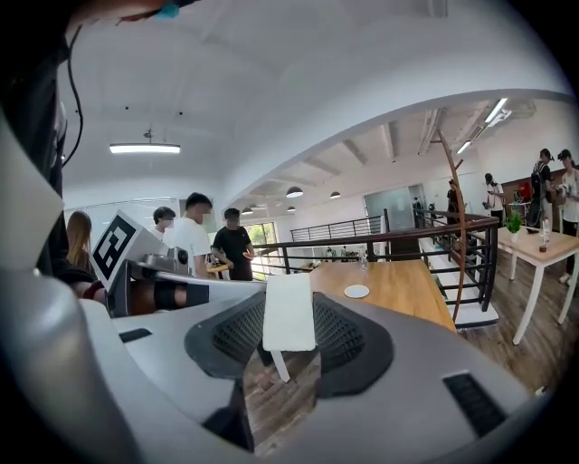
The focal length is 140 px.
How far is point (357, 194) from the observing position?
5.876 metres

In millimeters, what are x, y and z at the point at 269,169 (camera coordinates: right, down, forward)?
(-334, -955, 2058)

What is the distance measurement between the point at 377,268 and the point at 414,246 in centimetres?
475.5

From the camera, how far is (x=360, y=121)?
1.078 m

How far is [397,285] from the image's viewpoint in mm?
691

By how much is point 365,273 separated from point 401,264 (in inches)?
13.11

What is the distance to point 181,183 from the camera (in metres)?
2.724

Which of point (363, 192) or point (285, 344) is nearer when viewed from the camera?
point (285, 344)

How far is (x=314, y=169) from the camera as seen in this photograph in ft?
17.572

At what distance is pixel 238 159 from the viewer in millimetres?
2720

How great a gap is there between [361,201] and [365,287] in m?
6.073

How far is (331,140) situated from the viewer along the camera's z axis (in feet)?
4.514

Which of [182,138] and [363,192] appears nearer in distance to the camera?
[182,138]

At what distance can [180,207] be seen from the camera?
2750 millimetres

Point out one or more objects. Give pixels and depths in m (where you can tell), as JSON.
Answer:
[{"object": "white ice-pop bar", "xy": [289, 311], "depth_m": 0.095}, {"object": "table", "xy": [403, 284], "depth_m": 0.680}, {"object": "black railing", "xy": [389, 240]}]

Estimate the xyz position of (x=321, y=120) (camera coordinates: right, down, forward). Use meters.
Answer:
(0.376, -1.305, 1.364)

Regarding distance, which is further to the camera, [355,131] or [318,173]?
[318,173]

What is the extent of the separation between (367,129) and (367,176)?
17.059ft
